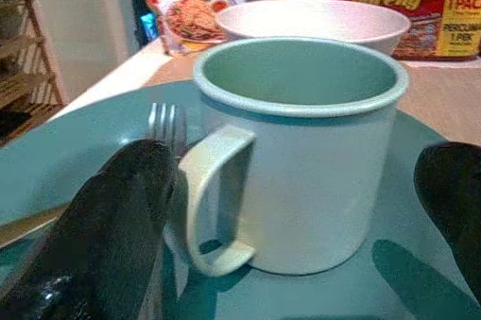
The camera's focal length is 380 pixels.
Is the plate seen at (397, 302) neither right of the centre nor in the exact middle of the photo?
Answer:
no
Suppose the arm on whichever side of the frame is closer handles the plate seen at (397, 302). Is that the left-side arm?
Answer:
no
